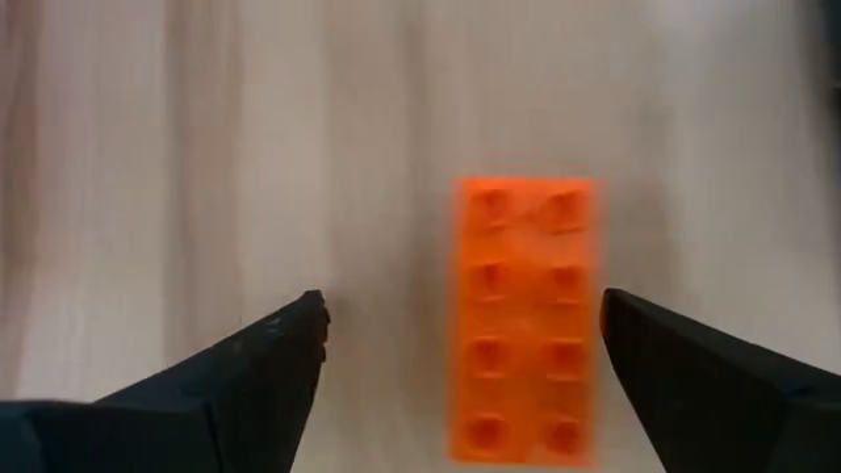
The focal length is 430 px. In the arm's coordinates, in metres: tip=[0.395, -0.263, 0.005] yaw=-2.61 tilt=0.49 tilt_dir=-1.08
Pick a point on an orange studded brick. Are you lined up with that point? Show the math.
Orange studded brick: pixel (527, 322)
Going straight down, the gripper lands at: (463, 315)
Error right in the image ≈ 0.013 m
Error up in the image ≈ 0.000 m
Image right, in the arm's axes = (cos(yaw), sin(yaw)) = (cos(-2.61), sin(-2.61)) = (-0.862, -0.507)
Image up, in the arm's axes = (-sin(yaw), cos(yaw)) = (0.507, -0.862)
Move = error right · image right + error up · image up = 0.013 · (-0.862, -0.507) + 0.000 · (0.507, -0.862) = (-0.011, -0.007) m
Target = tip + move = (0.395, -0.263) + (-0.011, -0.007) = (0.384, -0.270) m
Distance to move = √((-0.011)² + (-0.007)²) = 0.013 m
Lined up (within 0.02 m)? 0.013 < 0.02, so yes
